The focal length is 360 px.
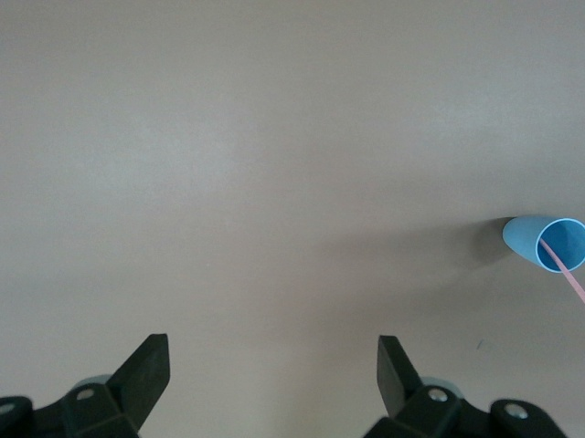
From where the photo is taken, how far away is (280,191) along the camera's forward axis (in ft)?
1.914

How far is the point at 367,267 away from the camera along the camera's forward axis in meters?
0.601

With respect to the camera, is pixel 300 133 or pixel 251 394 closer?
pixel 300 133

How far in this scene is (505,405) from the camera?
101mm

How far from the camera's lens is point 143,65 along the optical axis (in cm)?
55.5

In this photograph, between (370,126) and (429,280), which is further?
(429,280)

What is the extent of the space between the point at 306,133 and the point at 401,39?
8.13 inches

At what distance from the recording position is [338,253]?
59.8 centimetres

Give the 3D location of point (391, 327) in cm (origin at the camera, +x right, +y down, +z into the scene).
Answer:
(16.8, 18.2, 61.6)

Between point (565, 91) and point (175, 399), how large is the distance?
841mm

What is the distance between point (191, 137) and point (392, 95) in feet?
1.079

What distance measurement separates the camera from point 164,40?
550 millimetres

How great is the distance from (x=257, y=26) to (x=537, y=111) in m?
0.465

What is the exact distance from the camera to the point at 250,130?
57.0cm

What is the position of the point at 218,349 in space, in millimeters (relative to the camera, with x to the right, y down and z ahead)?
(-135, 225, 624)

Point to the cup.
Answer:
[546, 243]

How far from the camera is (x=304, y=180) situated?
0.581 m
